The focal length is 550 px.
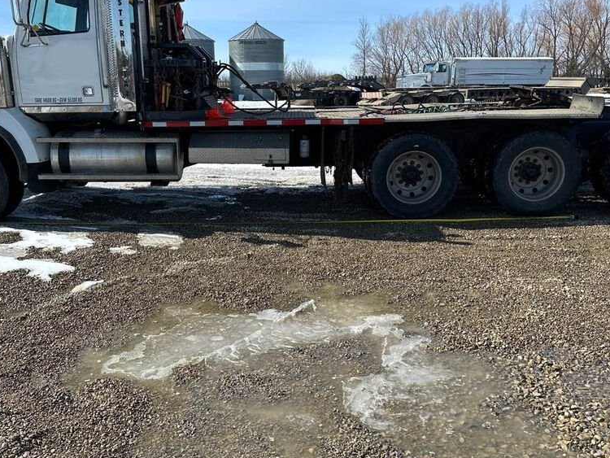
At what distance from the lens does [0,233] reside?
22.4ft

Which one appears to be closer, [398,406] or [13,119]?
[398,406]

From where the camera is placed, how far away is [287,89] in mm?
8463

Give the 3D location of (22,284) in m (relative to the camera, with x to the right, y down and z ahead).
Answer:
(-2.67, 0.52, 5.11)

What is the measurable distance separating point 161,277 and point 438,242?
315cm

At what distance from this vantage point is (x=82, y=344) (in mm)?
3983

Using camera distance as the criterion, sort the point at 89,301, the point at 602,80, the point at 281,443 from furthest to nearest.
the point at 602,80 > the point at 89,301 > the point at 281,443

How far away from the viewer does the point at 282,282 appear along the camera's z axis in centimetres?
521

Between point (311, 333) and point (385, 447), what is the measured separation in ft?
4.49

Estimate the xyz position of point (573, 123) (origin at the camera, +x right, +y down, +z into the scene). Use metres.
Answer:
(3.62, -1.43, 7.59)

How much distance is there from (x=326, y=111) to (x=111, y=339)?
5.68m

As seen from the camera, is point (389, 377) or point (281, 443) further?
point (389, 377)

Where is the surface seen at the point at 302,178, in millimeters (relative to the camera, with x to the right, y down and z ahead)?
(-44, -998, 10861)

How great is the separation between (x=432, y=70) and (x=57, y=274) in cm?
3067

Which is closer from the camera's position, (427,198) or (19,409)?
(19,409)

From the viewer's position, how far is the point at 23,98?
285 inches

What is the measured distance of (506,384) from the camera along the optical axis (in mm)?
3486

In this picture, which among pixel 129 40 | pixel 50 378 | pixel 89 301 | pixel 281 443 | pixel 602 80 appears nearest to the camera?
pixel 281 443

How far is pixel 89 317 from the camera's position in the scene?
443 cm

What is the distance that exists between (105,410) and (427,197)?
5360mm

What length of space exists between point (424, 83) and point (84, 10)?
1123 inches

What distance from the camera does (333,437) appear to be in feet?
9.79

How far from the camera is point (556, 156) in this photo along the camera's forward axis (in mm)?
7427
